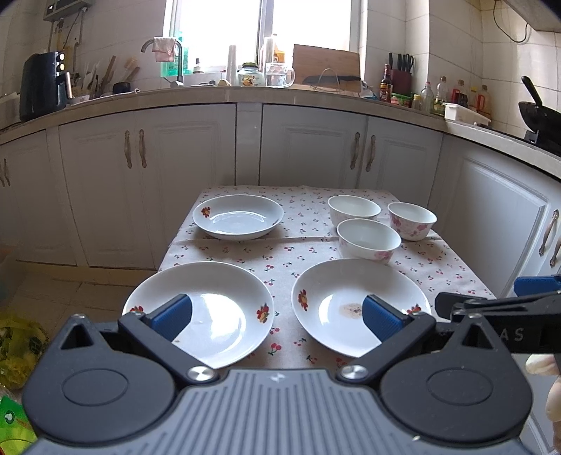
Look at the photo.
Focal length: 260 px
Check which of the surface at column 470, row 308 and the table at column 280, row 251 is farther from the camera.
the table at column 280, row 251
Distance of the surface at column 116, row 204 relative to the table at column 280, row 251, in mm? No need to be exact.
793 millimetres
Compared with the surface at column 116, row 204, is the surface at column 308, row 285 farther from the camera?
no
